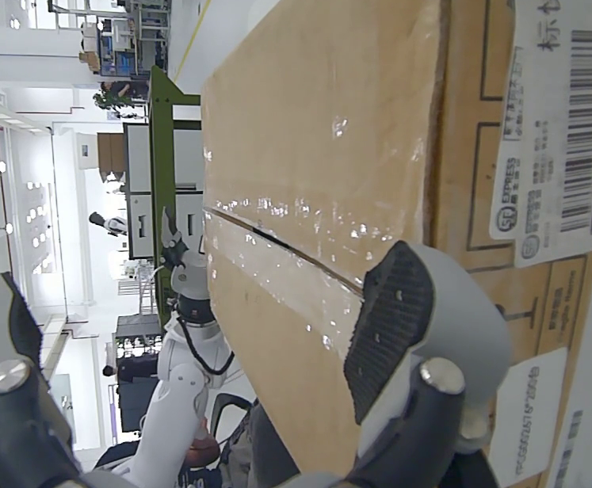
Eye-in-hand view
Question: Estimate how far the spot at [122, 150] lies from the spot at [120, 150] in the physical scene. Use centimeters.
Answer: 0.8 cm.

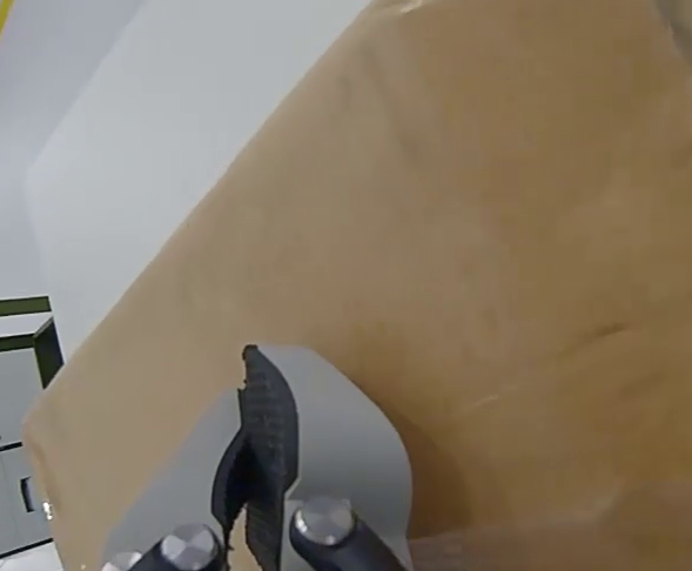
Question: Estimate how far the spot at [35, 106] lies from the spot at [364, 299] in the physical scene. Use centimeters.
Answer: 249.7 cm.

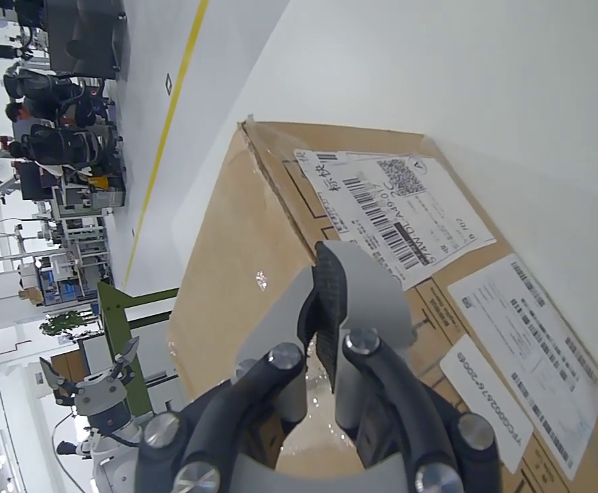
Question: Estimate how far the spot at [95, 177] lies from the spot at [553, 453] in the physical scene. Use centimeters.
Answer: 460.1 cm.

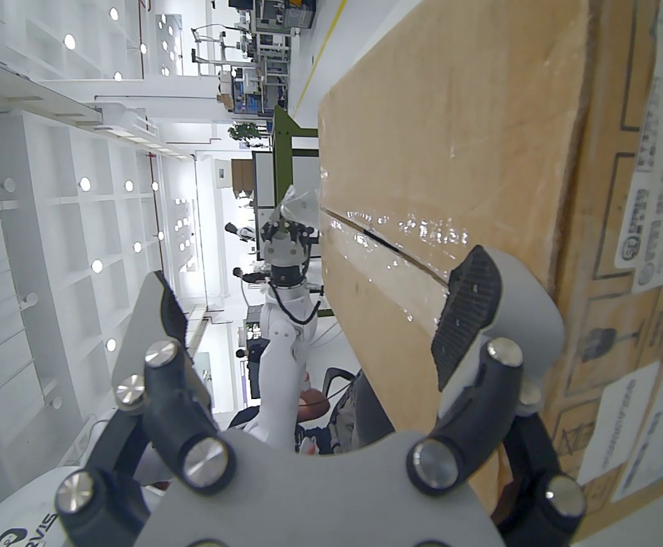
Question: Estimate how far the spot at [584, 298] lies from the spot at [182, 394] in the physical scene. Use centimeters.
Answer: 10.6 cm.

